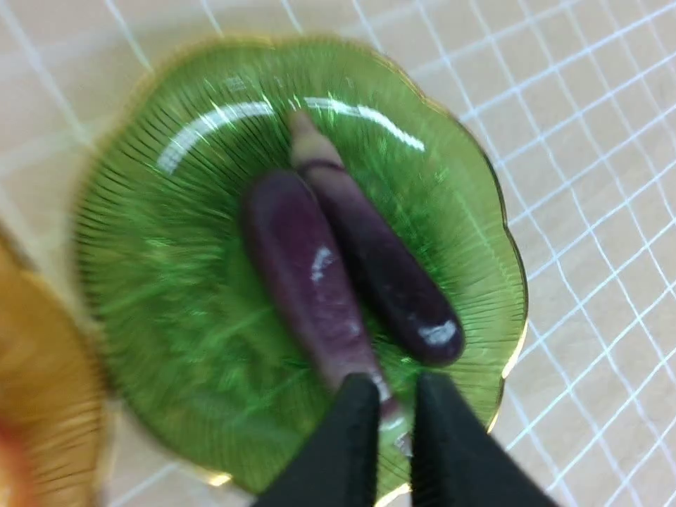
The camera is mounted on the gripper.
Give the depth of the near-black eggplant at x=389, y=261 relative to the camera. Report lengths in cm.
about 32.8cm
depth check: the green plate at x=178, y=408 vs point x=672, y=478, which is farther
point x=672, y=478
Say which is nearer to the lens: point x=339, y=154 or the purple eggplant at x=312, y=282.
the purple eggplant at x=312, y=282
Need depth of point x=543, y=99 from the camera. Report lengths in cm.
about 49.7cm
